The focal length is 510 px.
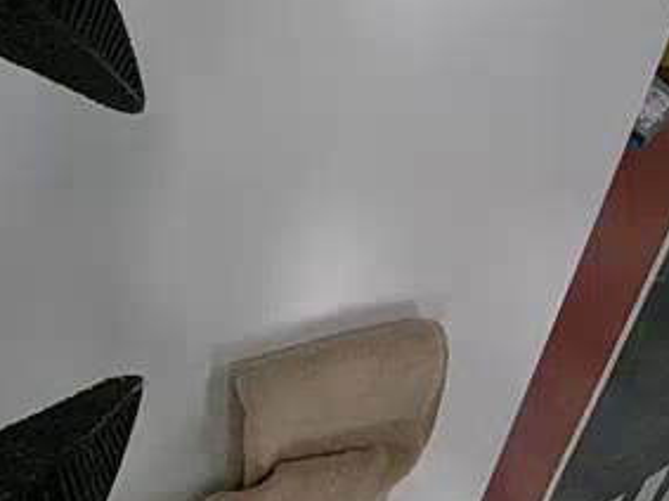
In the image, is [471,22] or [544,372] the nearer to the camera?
[471,22]

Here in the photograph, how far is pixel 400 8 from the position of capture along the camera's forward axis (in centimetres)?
30.1

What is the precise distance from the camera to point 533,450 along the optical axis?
9.252 ft

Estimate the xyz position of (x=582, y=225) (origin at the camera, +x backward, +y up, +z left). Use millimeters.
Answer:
(-512, 25, -252)

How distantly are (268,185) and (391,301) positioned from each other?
153 mm

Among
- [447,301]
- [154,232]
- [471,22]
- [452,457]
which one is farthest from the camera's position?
[452,457]

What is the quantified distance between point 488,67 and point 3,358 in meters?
0.346

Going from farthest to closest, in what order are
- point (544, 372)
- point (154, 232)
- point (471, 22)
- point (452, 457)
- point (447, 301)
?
point (544, 372), point (452, 457), point (447, 301), point (471, 22), point (154, 232)

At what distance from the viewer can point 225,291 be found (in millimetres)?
319

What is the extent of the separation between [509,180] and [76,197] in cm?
32.1

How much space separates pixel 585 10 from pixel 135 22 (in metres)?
0.332

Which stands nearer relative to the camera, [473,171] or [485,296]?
[473,171]

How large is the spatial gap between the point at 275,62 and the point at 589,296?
98.79 inches

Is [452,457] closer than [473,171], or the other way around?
[473,171]

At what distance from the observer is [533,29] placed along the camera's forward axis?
365 millimetres

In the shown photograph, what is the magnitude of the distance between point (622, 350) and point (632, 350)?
0.134 m

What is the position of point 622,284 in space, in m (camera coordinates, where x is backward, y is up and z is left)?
(-2.581, -0.176, -1.482)

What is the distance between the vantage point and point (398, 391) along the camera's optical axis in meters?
0.414

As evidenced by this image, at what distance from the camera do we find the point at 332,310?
14.74 inches

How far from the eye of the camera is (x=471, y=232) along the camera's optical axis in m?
0.422

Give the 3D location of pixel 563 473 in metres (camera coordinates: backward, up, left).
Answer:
(-3.267, -1.445, -1.483)

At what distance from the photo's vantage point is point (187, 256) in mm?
295

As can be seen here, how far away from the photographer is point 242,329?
33.7 centimetres
